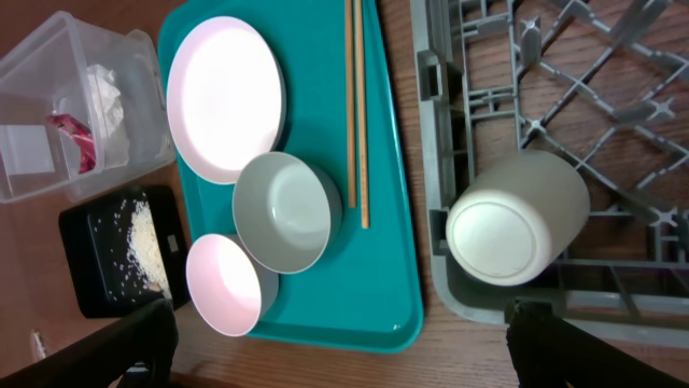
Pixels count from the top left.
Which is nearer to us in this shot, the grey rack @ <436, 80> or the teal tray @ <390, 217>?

The grey rack.

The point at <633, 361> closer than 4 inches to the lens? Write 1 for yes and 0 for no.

1

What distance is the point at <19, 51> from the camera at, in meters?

About 0.443 meters from the camera.

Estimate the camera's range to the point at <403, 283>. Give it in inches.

That's 13.3 inches.

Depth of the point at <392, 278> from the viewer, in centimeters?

It's roughly 34.3 centimeters from the lens.

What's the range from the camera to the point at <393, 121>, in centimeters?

Roughly 30.7 centimeters.

